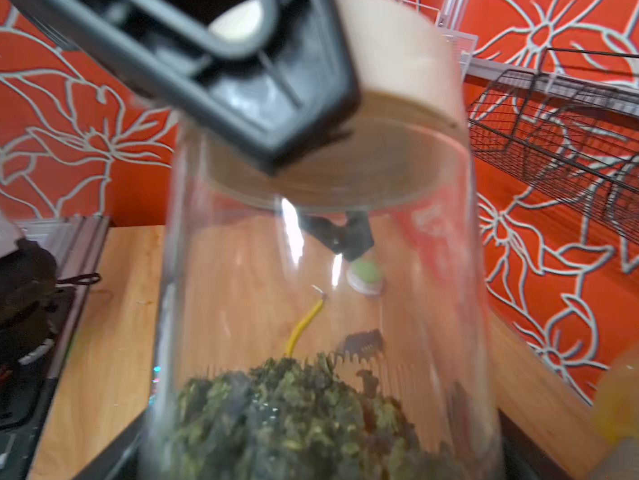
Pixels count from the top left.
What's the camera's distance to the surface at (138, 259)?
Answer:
57.1 cm.
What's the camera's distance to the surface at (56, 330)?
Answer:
42.5 cm.
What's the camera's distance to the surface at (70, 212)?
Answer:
63.3 cm.
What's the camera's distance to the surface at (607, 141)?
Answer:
44.3 cm.
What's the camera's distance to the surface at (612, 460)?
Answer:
20.7 cm.
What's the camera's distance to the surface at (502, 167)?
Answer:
60.3 cm.
